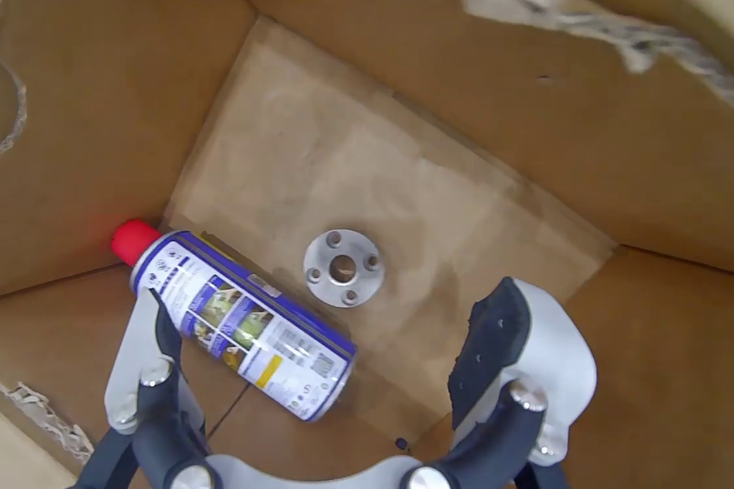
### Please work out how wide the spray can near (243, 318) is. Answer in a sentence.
The true width of the spray can near (243, 318) is 0.060 meters.

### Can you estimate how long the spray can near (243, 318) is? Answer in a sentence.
A ruler laid along the spray can near (243, 318) would read about 0.198 meters.

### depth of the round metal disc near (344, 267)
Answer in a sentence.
The distance between the lens and the round metal disc near (344, 267) is 0.224 meters.

